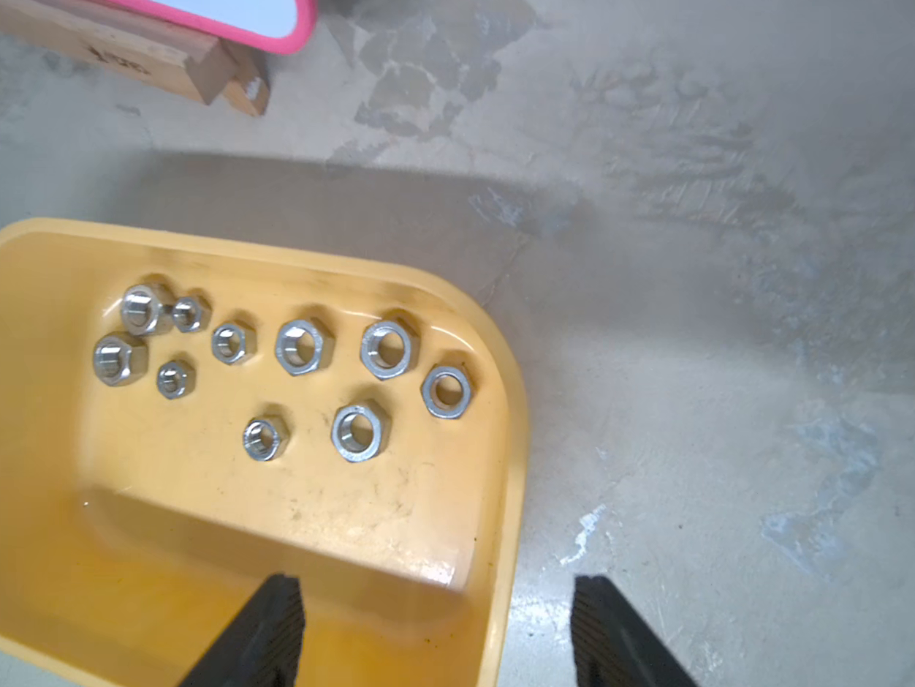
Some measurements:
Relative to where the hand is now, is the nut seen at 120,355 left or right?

Left.

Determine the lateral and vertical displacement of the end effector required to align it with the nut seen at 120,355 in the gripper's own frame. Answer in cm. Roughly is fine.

Left by 17 centimeters, down by 4 centimeters.

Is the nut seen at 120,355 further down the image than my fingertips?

No.

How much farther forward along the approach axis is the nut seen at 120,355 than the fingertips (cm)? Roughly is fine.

16 centimeters.

